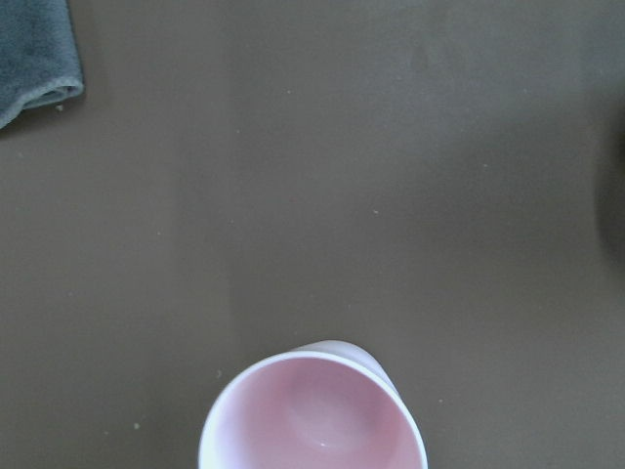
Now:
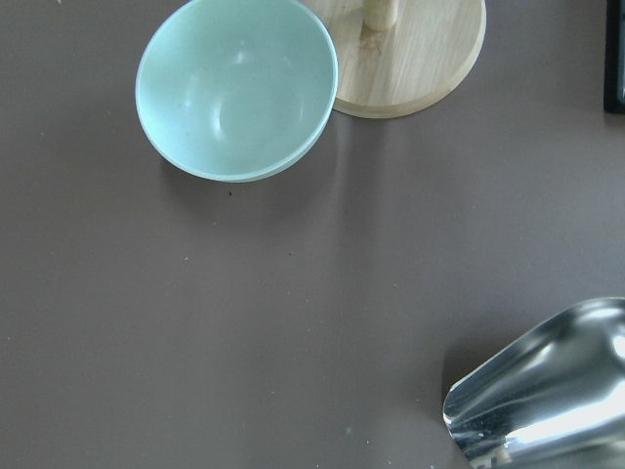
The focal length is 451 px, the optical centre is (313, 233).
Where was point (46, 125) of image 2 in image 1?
[380, 198]
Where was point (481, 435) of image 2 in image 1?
out of view
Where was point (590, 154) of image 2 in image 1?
out of view
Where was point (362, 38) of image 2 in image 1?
out of view
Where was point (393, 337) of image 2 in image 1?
out of view
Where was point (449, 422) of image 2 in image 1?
out of view
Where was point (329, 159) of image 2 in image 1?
out of view
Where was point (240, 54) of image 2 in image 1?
out of view
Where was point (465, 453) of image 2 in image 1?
out of view
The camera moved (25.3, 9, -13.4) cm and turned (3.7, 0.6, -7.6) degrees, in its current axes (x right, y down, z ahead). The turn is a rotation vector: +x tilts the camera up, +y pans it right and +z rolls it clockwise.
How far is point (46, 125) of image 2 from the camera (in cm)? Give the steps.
Match in image 1: (380, 198)
Lens distortion: small
Corrected for the turn = (380, 198) rotated by (-3.7, -0.6, 7.6) degrees = (377, 236)
Parallax in x = 377 - 46 = 331 px
Pixels from centre = 377 - 313 = 64 px
Depth = (focal length · move right - pixels from centre · move ahead) / parallax = (451 · 25.3 - 64 · (-13.4)) / 331 = (11410.3 - (-857.6)) / 331 = 12267.9 / 331 = 37.1 cm
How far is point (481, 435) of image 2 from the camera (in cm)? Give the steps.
Match in image 1: out of view, so can't triangulate
Estimated depth ≈ 28.5 cm
